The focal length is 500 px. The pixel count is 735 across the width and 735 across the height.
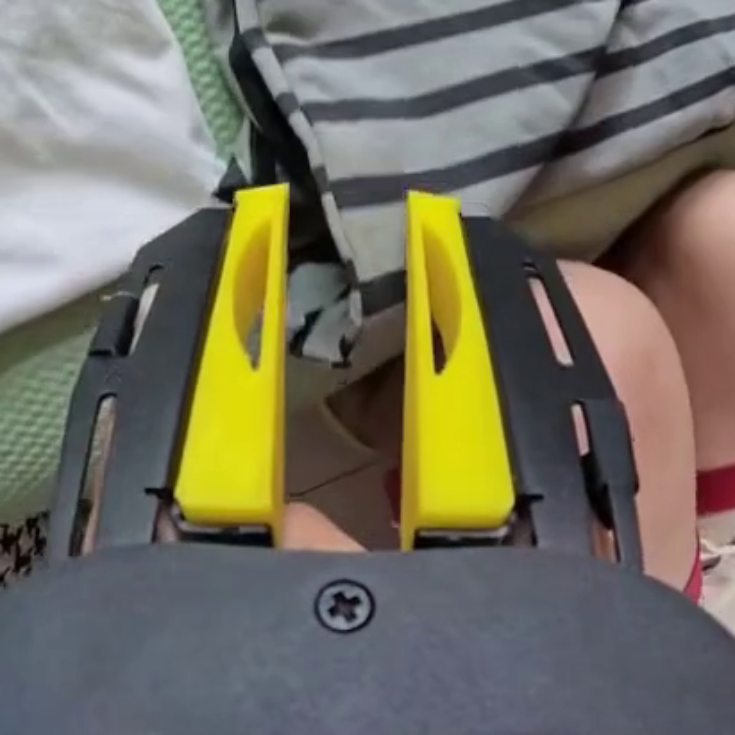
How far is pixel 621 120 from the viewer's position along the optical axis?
295mm

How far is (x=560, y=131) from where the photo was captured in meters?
0.269

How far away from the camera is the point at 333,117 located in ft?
0.760

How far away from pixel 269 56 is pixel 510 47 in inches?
5.97

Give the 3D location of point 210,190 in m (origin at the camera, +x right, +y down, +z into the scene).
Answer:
(-0.080, -0.086, 0.234)

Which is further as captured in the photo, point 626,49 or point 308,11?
point 626,49

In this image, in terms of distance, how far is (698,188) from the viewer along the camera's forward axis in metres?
0.332

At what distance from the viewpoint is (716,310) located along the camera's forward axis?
1.088ft

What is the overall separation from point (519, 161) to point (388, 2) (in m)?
0.119

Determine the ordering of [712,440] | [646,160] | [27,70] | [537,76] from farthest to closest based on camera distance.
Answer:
[712,440] > [646,160] > [537,76] > [27,70]

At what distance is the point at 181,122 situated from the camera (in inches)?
8.67

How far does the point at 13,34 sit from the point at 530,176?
300mm

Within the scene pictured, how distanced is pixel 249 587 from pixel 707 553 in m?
0.570

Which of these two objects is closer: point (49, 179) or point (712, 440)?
point (49, 179)

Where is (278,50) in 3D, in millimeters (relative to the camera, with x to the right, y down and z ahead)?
(-45, -154, 211)

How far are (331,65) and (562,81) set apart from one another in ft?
0.497

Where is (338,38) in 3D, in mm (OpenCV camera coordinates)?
(-15, -169, 222)

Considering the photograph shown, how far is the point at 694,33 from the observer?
0.955ft

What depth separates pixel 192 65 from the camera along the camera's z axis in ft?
0.742

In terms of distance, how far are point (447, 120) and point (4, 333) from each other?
0.272m

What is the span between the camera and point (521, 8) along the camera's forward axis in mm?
253

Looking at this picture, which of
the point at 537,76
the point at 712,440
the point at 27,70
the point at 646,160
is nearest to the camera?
the point at 27,70
